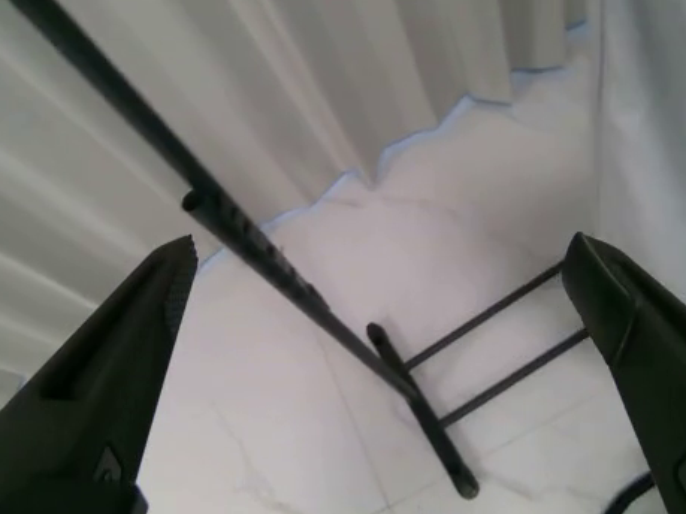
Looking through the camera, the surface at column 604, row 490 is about eighty-one centimetres away.
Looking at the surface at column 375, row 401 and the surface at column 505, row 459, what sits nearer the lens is the surface at column 505, row 459.
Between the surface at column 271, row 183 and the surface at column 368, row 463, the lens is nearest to the surface at column 368, row 463.
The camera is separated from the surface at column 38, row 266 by one hundred thirteen centimetres.
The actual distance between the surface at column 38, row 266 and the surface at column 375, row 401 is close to eighty-four centimetres.
